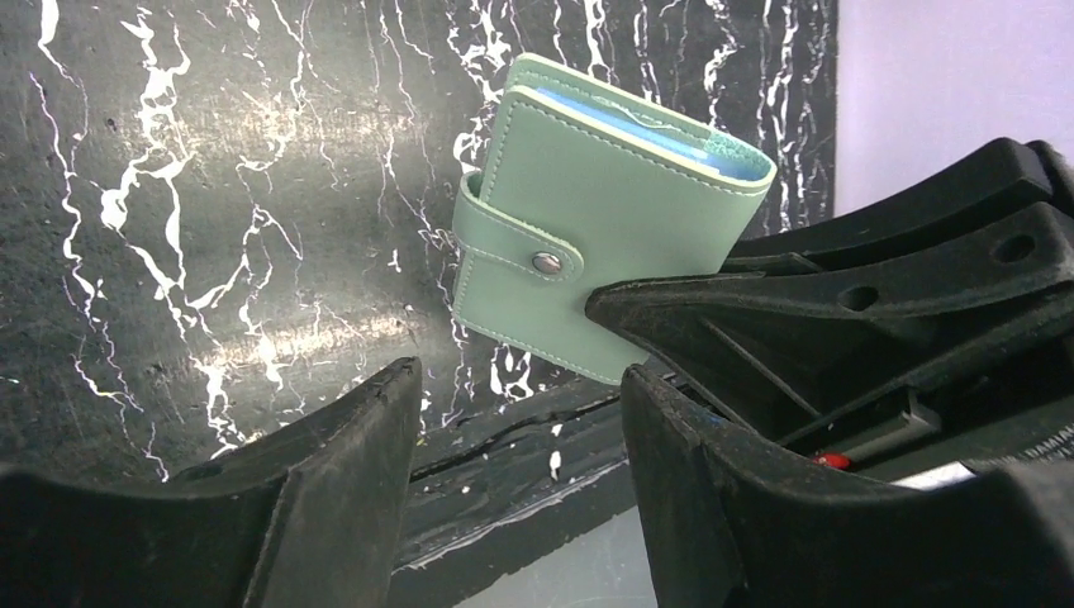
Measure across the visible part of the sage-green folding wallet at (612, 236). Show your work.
Actual span: about 7.9 cm
Opposite edges: (466, 176), (701, 274)
Apparent span = sqrt((701 - 466)^2 + (274 - 176)^2) = 255 px
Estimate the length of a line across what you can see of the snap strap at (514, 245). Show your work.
Actual span: about 4.3 cm
Opposite edges: (456, 200), (561, 282)
Apparent span = sqrt((561 - 456)^2 + (282 - 200)^2) = 133 px
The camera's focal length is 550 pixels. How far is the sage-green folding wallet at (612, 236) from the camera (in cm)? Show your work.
Depth = focal length * actual span / apparent span = 550 * 7.9 / 255 = 17.0 cm
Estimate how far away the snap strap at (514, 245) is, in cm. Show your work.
Depth = focal length * actual span / apparent span = 550 * 4.3 / 133 = 17.8 cm
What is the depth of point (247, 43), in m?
0.314
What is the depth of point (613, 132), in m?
0.141
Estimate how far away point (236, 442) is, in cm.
33.9
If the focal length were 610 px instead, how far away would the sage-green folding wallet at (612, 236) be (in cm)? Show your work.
Depth = focal length * actual span / apparent span = 610 * 7.9 / 255 = 18.9 cm
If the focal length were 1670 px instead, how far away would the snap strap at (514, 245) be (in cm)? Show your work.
Depth = focal length * actual span / apparent span = 1670 * 4.3 / 133 = 54.0 cm
